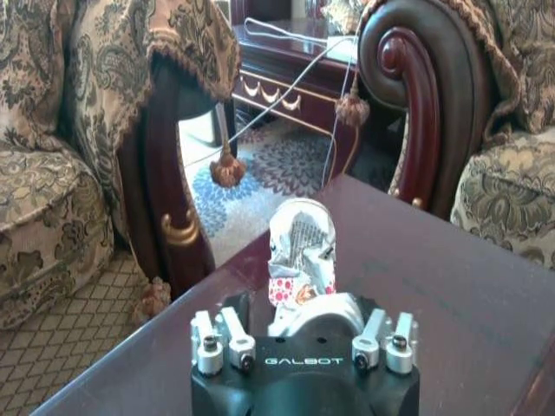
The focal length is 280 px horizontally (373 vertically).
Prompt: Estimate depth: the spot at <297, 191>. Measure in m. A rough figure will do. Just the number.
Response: 1.41

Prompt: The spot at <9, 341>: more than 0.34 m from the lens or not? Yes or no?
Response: yes

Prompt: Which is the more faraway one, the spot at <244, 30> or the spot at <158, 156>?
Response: spot at <244, 30>

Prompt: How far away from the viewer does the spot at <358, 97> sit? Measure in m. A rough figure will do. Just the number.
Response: 0.83

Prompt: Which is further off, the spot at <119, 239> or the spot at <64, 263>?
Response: spot at <119, 239>

